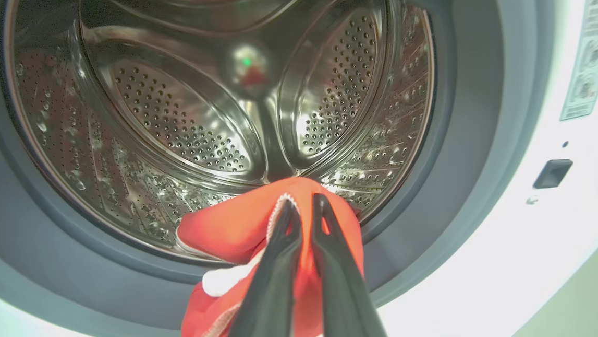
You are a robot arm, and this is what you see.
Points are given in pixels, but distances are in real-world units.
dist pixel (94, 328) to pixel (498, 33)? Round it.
Around 29 cm.
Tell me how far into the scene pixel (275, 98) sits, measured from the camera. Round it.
47 cm from the camera.
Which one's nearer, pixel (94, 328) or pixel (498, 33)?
It looks like pixel (498, 33) is nearer.
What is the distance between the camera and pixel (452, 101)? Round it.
15 cm from the camera.
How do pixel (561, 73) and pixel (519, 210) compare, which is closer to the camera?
That would be pixel (561, 73).
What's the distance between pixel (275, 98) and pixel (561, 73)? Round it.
Roughly 40 cm in a straight line.
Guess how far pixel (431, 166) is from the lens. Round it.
18 cm.
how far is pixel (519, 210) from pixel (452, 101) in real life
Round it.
Best guess: 10 cm.
